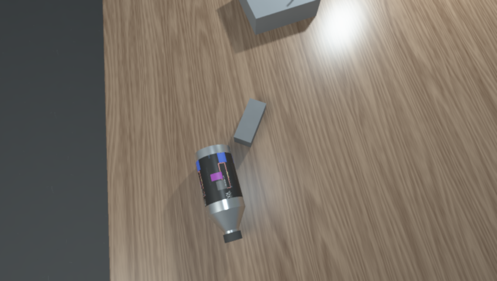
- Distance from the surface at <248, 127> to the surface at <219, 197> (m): 0.148
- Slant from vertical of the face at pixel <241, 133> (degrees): 90
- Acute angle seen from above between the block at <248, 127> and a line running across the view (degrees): 69
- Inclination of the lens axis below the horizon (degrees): 71
